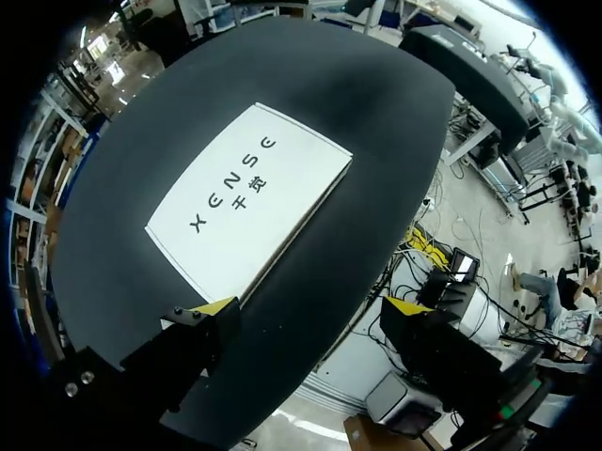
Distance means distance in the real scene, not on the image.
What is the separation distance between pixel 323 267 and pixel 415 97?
0.360m

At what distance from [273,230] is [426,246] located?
102.5 centimetres

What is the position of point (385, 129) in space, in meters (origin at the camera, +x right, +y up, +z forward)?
(0.112, 0.153, 0.250)

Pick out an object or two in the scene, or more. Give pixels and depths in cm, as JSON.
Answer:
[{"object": "box", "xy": [249, 199], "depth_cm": 17.2}]

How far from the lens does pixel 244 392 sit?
17.3 cm

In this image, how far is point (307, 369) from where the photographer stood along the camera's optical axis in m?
0.184

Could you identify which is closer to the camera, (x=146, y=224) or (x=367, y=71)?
(x=146, y=224)

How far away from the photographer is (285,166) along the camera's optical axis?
18.1cm

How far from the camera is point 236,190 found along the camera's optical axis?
0.571 feet

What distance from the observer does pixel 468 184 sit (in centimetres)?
109.9

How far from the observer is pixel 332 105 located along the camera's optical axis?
25.7 centimetres

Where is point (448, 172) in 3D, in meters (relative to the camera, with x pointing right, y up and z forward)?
(0.983, 0.428, 1.111)

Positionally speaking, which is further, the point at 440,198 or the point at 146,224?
the point at 440,198

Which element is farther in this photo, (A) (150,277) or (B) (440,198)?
(B) (440,198)

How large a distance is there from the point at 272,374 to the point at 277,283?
0.111 m

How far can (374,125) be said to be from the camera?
250 mm

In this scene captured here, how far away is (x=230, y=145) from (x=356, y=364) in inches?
38.66

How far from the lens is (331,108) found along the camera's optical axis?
0.836ft
